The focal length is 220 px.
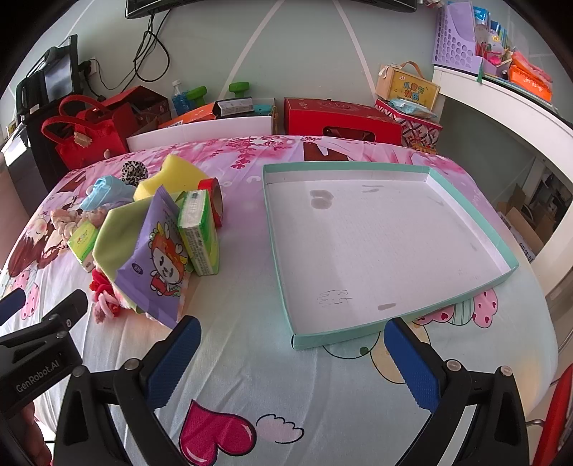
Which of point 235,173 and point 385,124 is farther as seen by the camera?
point 385,124

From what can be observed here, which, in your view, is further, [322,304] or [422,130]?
[422,130]

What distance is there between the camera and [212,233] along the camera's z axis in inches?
6.95

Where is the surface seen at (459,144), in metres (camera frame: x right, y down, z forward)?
(0.842, -0.539, 0.754)

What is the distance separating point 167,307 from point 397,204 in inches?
11.41

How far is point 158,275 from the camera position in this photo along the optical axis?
130 mm

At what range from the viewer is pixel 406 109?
19.80 inches

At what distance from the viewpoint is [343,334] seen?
0.450 ft

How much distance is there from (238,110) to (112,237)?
515 millimetres

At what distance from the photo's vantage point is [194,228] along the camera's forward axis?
0.148 meters

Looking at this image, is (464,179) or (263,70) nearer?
(464,179)

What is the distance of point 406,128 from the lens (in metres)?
0.550

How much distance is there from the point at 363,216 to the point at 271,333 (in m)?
0.172

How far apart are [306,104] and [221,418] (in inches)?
27.53

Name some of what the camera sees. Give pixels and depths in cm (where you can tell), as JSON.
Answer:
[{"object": "empty teal-rimmed tray", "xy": [360, 332], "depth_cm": 14.1}, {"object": "red tape roll", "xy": [215, 200]}, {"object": "purple packet", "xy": [158, 251], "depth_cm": 13.2}]

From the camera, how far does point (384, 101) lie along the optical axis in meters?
0.593

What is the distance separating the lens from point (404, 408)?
0.375 ft

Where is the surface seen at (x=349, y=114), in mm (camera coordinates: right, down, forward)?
(160, -371, 492)
